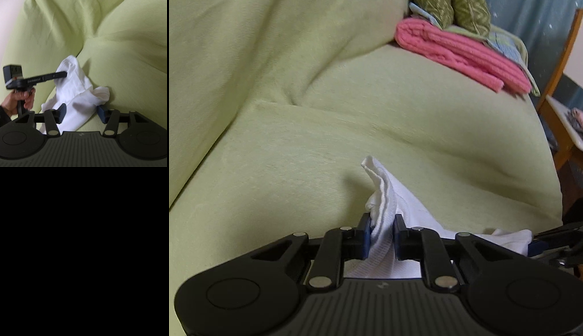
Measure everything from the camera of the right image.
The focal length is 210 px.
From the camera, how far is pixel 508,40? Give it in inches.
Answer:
The depth is 28.0 inches.
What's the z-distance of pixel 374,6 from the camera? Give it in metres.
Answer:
Around 0.452 metres.
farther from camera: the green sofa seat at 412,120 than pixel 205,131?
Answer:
Yep
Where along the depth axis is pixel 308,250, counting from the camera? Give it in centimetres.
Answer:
8.8 centimetres.
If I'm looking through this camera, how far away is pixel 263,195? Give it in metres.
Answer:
The camera is 0.244 metres from pixel 263,195.
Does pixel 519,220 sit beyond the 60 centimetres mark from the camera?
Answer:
Nope
